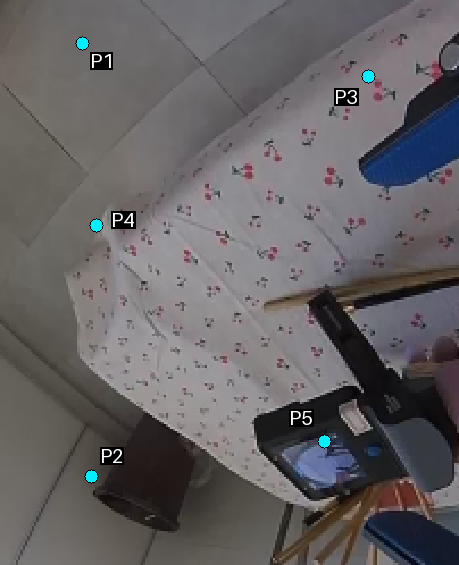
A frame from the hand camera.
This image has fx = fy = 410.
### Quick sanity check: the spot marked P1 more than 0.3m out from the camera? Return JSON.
{"result": true}

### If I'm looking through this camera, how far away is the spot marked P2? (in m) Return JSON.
{"result_m": 1.124}

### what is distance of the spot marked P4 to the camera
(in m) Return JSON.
{"result_m": 0.764}

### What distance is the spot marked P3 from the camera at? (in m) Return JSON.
{"result_m": 0.228}

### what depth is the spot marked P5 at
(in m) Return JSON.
{"result_m": 0.240}

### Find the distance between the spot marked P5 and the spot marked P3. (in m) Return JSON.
{"result_m": 0.238}

